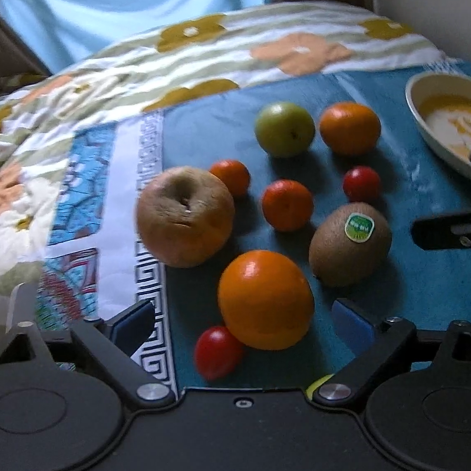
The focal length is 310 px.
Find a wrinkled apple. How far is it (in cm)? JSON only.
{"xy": [185, 218], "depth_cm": 19.0}
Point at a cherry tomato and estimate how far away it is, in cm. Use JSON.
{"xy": [216, 352], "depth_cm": 17.5}
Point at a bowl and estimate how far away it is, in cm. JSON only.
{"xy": [421, 88], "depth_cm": 29.1}
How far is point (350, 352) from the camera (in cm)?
18.3
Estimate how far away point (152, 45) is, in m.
0.959
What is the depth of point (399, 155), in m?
0.266
